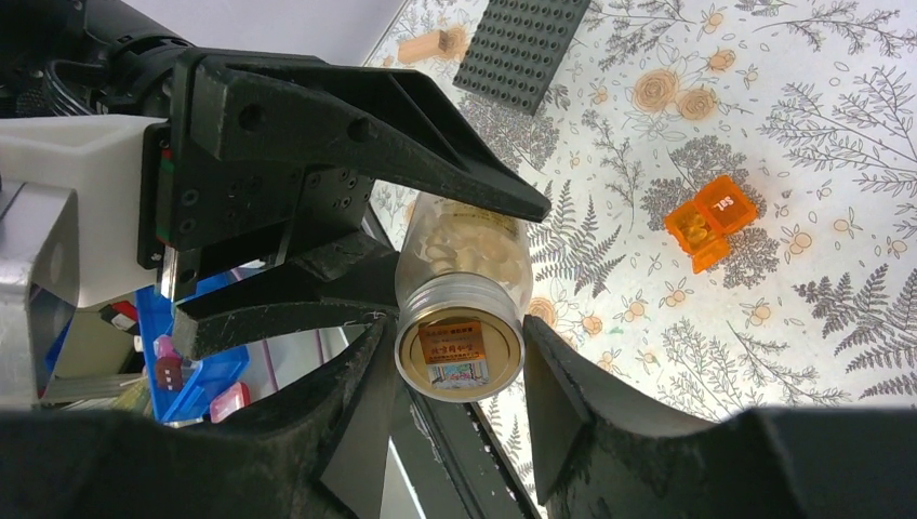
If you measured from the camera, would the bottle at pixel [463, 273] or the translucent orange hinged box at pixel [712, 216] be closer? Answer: The bottle.
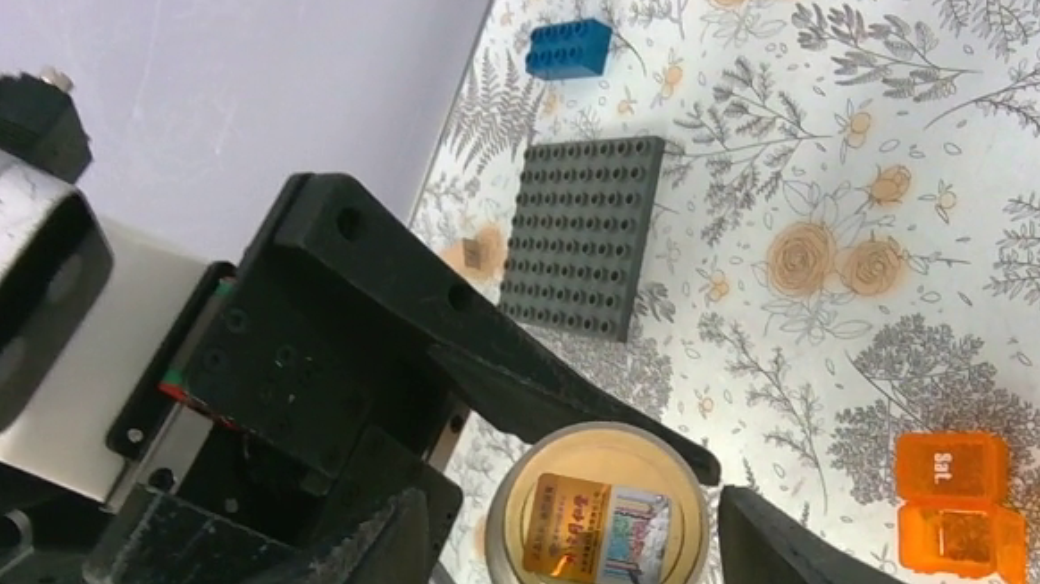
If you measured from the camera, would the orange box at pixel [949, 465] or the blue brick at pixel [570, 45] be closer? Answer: The orange box.
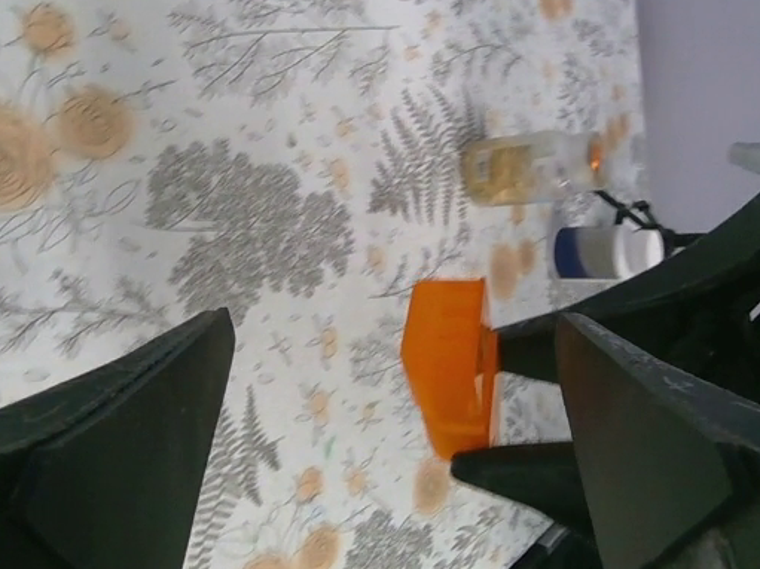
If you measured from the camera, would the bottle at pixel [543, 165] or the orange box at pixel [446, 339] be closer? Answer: The orange box.
